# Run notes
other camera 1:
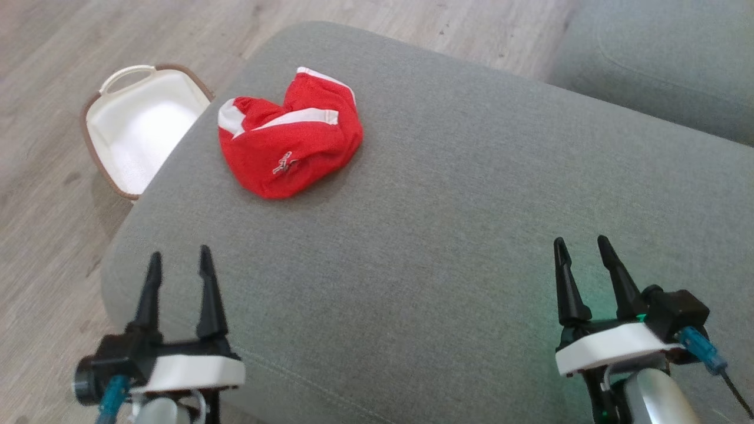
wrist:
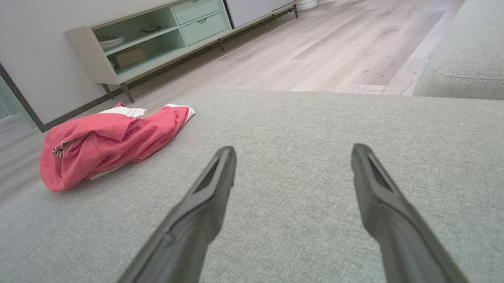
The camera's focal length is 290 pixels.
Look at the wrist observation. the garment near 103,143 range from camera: 315 mm
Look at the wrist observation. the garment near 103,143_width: 70 mm
